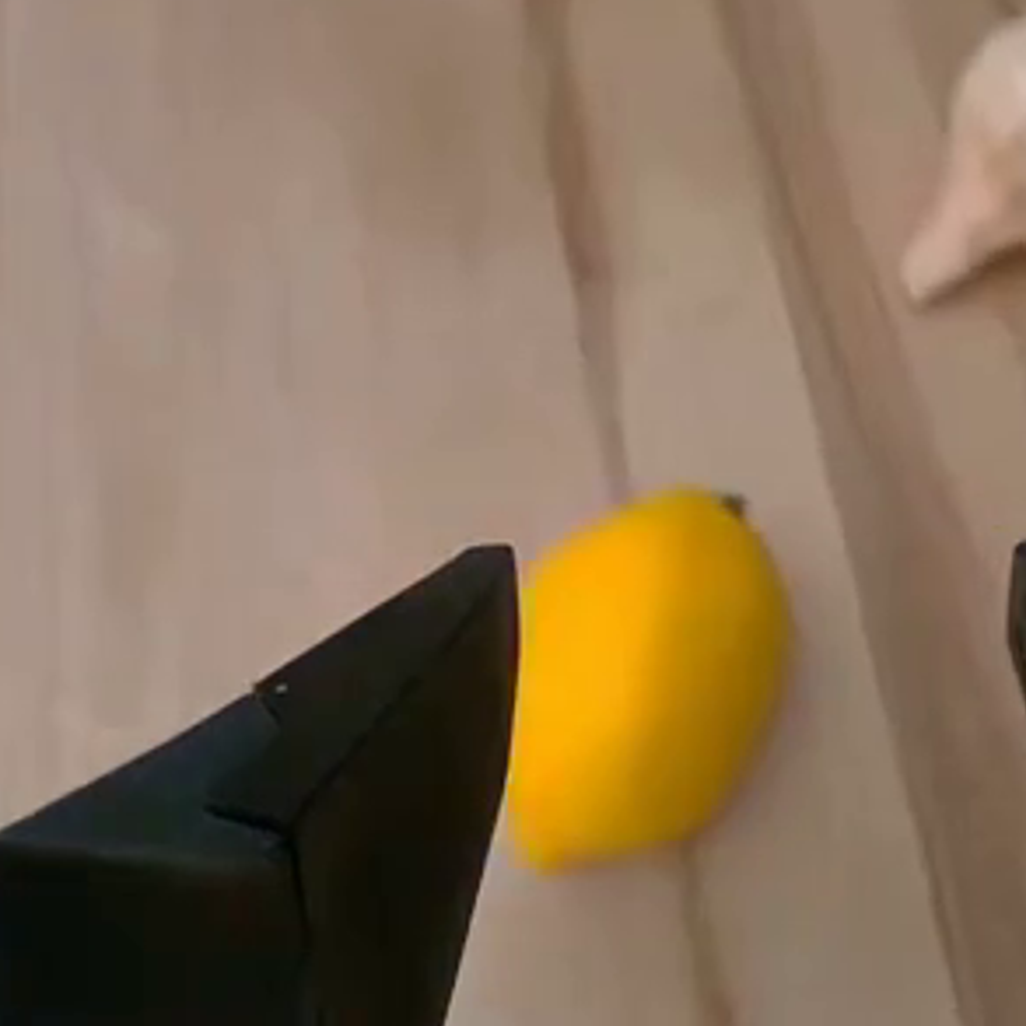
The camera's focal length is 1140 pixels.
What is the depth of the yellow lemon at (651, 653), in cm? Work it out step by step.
Physical span ~ 5.9 cm
Endpoints: (638, 849), (663, 496)
Span in the image = sqrt((663 - 638)**2 + (849 - 496)**2) = 354 px
Distance from the camera = focal length * physical span / span in the image = 1140 * 5.9 / 354 = 19.0 cm
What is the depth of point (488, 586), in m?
0.10
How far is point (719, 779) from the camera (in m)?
0.19
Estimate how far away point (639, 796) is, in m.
0.18
